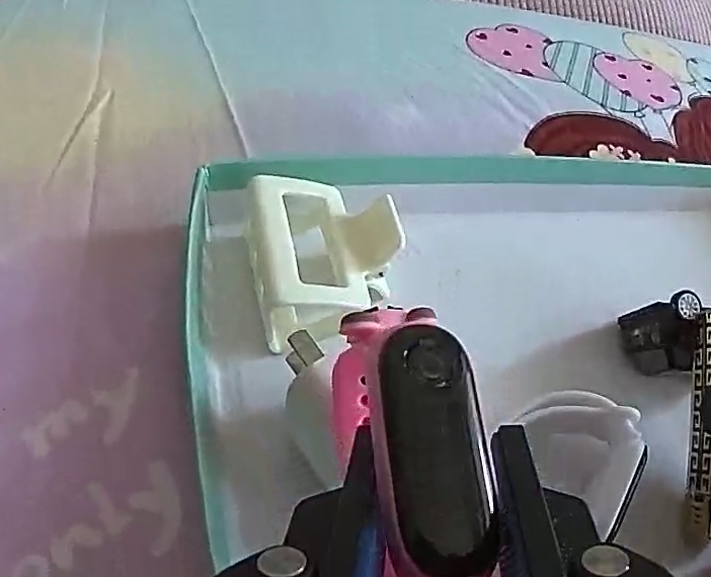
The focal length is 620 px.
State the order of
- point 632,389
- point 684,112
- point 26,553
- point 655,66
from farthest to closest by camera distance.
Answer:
point 655,66
point 684,112
point 632,389
point 26,553

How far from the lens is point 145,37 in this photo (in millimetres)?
284

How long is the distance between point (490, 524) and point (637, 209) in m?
0.221

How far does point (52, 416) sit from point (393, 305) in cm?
12.3

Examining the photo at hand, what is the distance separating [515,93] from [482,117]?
3.4 cm

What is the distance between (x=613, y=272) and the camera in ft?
0.806

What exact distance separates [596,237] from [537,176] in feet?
0.133

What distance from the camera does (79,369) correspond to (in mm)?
190

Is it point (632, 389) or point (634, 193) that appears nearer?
point (632, 389)

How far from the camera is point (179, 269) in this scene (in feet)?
0.712

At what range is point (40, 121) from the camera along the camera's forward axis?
24.2cm

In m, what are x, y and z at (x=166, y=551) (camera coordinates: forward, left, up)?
(0.165, 0.057, -0.076)

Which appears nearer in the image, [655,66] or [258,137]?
[258,137]

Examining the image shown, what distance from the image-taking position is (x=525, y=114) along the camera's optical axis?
0.296 metres

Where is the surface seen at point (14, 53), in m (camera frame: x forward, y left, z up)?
(0.263, 0.175, 0.116)

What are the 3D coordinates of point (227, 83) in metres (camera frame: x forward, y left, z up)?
(0.272, 0.061, 0.094)

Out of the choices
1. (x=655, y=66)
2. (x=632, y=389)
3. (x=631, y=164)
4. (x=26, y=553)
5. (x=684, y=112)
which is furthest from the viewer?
(x=655, y=66)

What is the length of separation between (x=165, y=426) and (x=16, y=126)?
15.4 centimetres

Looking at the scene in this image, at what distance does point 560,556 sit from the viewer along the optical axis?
78 millimetres

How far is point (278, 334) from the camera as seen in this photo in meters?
0.195

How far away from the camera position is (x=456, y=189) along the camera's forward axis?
0.239 m

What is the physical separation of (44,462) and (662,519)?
0.206 m

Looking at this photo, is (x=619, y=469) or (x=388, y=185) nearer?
(x=619, y=469)
